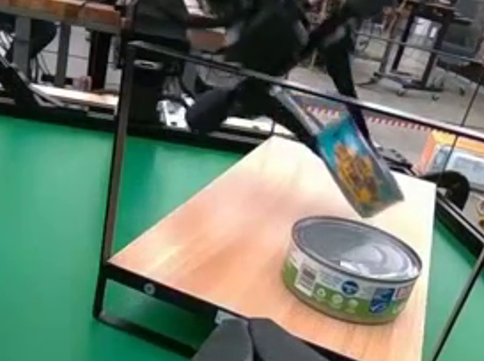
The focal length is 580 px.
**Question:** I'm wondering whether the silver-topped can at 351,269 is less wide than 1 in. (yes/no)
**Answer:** no

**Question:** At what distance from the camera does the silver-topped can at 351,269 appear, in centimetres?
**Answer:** The silver-topped can at 351,269 sits about 34.0 cm away.

